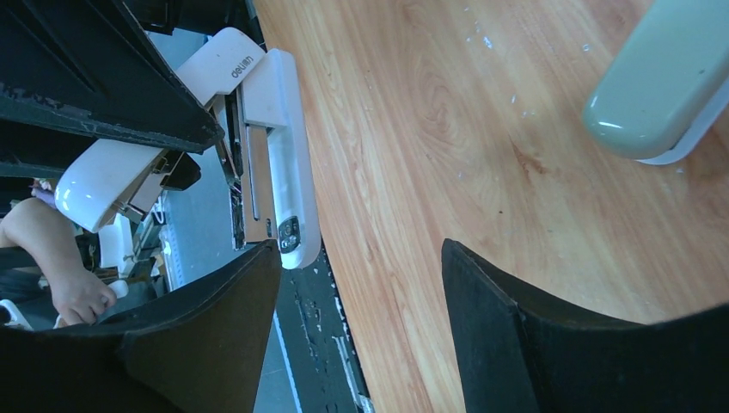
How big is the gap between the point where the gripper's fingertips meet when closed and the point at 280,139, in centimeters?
5.6

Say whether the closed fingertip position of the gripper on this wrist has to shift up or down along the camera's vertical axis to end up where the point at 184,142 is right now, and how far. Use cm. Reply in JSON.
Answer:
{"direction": "up", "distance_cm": 3.9}

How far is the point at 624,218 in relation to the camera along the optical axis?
0.167 m

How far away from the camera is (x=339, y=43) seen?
31.1 centimetres

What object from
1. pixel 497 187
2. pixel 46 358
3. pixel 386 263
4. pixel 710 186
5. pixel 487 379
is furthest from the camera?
pixel 386 263

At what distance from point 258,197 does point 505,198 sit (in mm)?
138

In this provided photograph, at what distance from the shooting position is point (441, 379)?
253 millimetres

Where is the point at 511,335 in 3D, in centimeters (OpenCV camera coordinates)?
(3.2, 2.7, 7.7)

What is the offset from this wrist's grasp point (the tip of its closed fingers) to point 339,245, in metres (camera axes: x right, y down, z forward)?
(-0.013, 0.019, 0.182)

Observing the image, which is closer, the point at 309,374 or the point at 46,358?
the point at 46,358

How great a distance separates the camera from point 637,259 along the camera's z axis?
0.164 meters

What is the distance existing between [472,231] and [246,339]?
0.160 meters

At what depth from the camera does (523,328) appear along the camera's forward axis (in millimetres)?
72

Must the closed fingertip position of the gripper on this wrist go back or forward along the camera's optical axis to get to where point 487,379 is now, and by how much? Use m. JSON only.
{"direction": "back", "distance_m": 0.056}

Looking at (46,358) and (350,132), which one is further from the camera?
(350,132)

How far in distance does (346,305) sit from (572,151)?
0.725 ft

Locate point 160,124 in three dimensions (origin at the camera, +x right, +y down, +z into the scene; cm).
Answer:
(-6.6, -2.7, 12.1)

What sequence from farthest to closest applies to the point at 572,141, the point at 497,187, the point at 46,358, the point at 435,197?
1. the point at 435,197
2. the point at 497,187
3. the point at 572,141
4. the point at 46,358

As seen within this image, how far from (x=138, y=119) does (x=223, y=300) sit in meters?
0.070

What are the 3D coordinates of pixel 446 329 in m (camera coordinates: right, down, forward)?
(0.058, 0.084, 0.248)

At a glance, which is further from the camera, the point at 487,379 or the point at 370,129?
the point at 370,129

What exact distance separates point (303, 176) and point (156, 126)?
0.059 metres

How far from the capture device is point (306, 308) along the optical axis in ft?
1.231

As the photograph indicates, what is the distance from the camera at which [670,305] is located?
0.156m

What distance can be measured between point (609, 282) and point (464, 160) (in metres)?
0.100

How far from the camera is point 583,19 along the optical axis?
0.174m

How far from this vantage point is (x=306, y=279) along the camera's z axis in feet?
1.213
